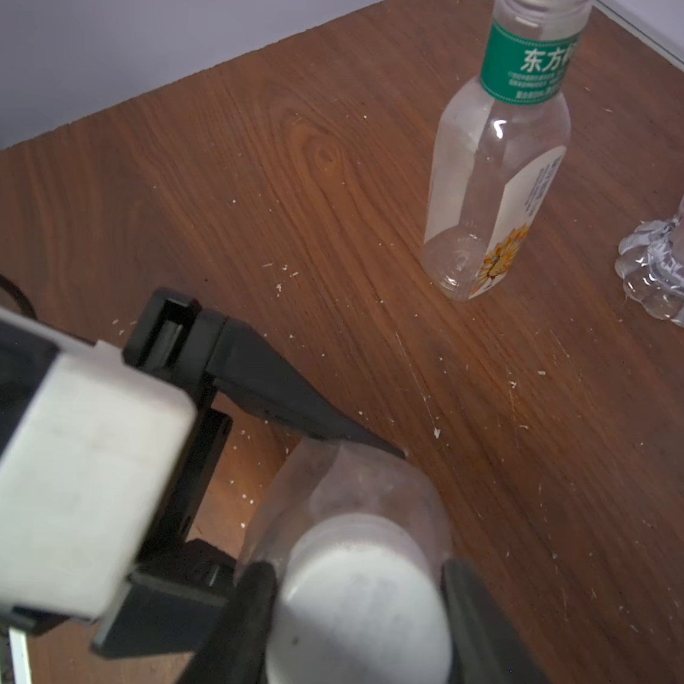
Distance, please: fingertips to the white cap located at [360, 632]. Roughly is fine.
0.02 m
